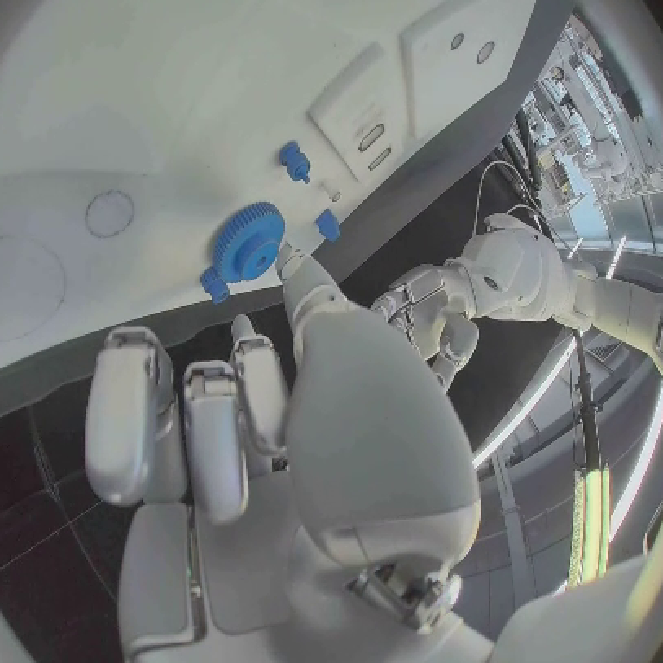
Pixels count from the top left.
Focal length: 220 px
Q: How long would a straight line from the point at (277, 238) to the point at (271, 295) be, in cm? Reply in plain English.
A: A string stretched from the point at (277, 238) to the point at (271, 295) would measure 18.4 centimeters.
Q: Is it more than 7 centimeters from the camera to the point at (277, 238)?
A: Yes.
Q: how far away is the point at (385, 144) from the camera in this shot
(Unit: cm) Reply in plain English.
A: The point at (385, 144) has a depth from the camera of 15.9 centimeters.
Q: Estimate the distance that separates the point at (324, 194) and the point at (385, 186). (Unit: cm) Reply in plain English.
A: The point at (385, 186) lies at a distance from the point at (324, 194) of about 11.5 centimeters.
Q: Tell me the distance between the camera and the point at (290, 209). (Unit: cm) Reply in plain English.
A: From where the picture was taken, the point at (290, 209) is about 17.5 centimeters away.
Q: By what amount is the point at (324, 194) deeper than the point at (365, 100), in cm? Reply in plain English.
A: Along the depth axis, the point at (324, 194) lies beyond the point at (365, 100) by 8.5 centimeters.
